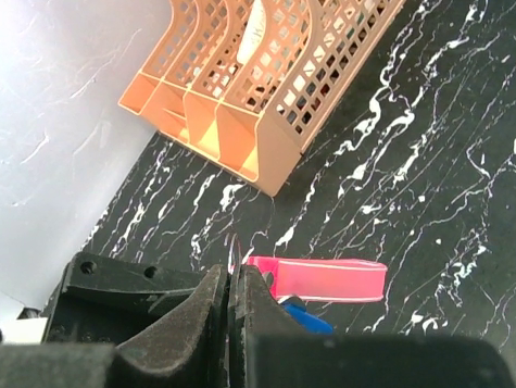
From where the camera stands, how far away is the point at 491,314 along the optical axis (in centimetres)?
34.0

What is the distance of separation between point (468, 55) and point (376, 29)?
0.13 meters

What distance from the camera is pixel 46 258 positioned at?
75.0 centimetres

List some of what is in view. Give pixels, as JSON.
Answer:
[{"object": "strap", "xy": [325, 280]}]

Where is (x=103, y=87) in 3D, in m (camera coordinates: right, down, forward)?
(-0.256, -0.176, 0.719)

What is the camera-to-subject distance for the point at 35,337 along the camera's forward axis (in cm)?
20.0

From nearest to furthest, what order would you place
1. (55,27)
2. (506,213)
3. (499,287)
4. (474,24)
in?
(499,287) → (506,213) → (474,24) → (55,27)

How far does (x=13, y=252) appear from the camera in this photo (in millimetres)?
714

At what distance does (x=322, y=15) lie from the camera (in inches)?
18.99

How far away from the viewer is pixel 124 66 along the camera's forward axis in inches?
28.64

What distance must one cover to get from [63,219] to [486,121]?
665 mm

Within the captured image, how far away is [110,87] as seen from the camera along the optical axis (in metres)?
0.72

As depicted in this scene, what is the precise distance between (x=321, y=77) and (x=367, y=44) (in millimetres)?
80

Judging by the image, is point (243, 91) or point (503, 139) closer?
point (503, 139)

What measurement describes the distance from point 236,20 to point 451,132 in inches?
14.19

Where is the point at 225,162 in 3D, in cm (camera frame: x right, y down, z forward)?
(-4.3, -4.1, 56.8)

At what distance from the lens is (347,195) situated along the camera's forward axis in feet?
1.55
